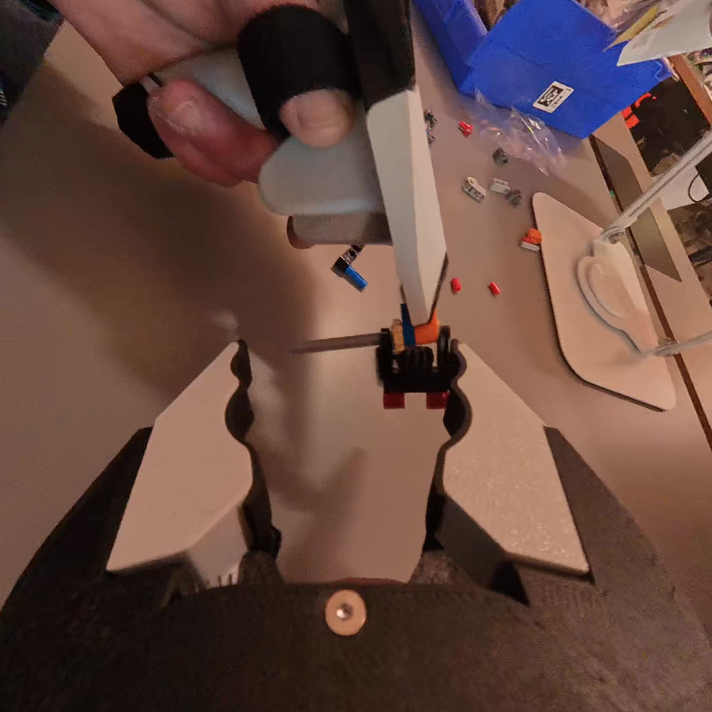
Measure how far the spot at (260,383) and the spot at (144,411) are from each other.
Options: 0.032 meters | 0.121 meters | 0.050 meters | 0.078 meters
0.050 meters
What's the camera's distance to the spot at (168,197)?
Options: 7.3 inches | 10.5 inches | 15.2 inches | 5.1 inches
7.3 inches
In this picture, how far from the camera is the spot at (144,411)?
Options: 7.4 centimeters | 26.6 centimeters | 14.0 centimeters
14.0 centimeters
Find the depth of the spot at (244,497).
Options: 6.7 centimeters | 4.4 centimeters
6.7 centimeters
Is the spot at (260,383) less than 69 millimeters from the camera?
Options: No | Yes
No
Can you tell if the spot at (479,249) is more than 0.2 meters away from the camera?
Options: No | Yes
Yes
